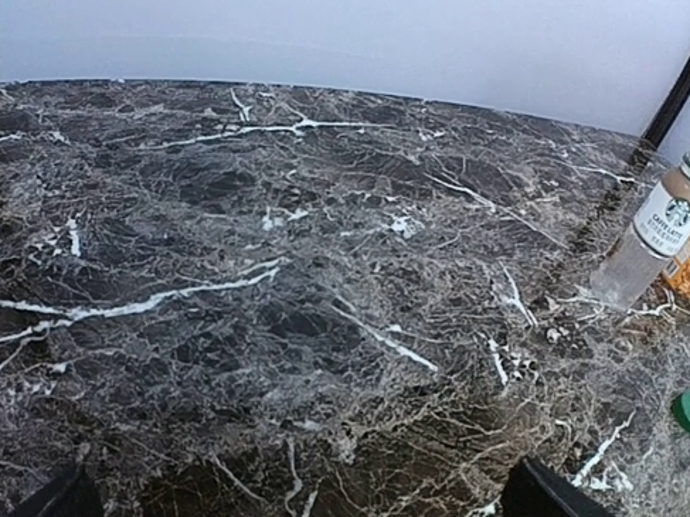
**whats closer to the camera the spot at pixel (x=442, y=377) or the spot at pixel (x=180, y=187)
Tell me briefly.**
The spot at pixel (x=442, y=377), by the look of it.

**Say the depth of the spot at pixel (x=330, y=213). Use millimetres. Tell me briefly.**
405 millimetres.

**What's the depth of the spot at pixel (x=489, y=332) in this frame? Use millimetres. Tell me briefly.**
Close to 360 millimetres.

